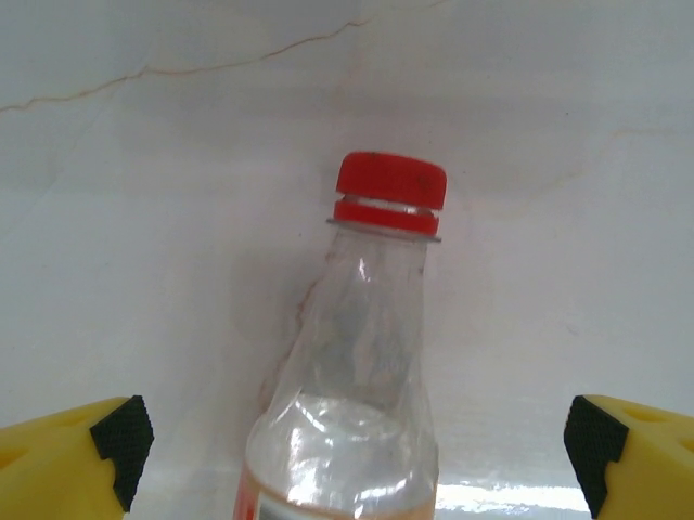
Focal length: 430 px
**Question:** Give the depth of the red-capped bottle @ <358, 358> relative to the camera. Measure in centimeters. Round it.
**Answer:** 15 centimeters, roughly.

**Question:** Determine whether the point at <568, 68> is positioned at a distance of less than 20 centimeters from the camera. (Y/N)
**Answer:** Y

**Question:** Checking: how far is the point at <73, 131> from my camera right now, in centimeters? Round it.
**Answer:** It's roughly 14 centimeters from the lens.

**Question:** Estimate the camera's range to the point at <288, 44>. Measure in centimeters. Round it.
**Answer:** Looks like 14 centimeters.

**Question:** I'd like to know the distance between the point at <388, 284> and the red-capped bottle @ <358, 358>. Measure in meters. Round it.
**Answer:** approx 0.03 meters

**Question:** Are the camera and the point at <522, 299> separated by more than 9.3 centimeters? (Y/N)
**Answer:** Y

